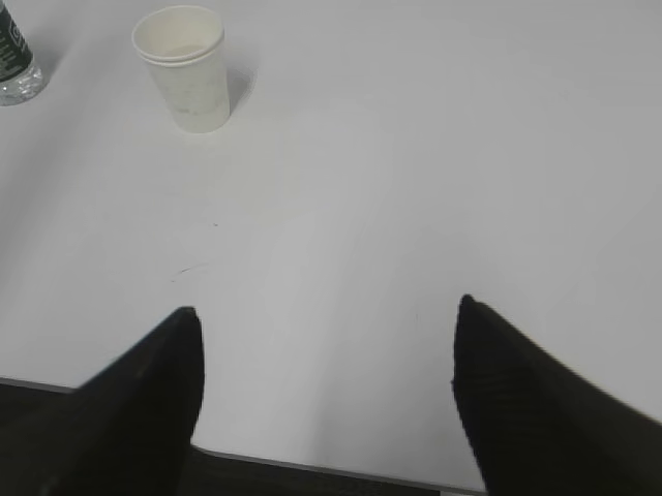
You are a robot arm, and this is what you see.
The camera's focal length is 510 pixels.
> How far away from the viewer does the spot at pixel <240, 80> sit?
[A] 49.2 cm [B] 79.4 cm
A
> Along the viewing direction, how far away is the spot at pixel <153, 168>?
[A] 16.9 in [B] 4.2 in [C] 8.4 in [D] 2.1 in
A
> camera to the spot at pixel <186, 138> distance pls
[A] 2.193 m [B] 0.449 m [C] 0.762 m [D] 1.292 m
B
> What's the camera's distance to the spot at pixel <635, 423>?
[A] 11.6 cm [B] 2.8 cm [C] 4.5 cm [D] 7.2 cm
D
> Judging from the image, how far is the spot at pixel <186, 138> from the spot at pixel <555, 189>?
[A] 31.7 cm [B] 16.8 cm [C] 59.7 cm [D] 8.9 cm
A
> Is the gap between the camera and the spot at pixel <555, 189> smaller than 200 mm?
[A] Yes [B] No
B
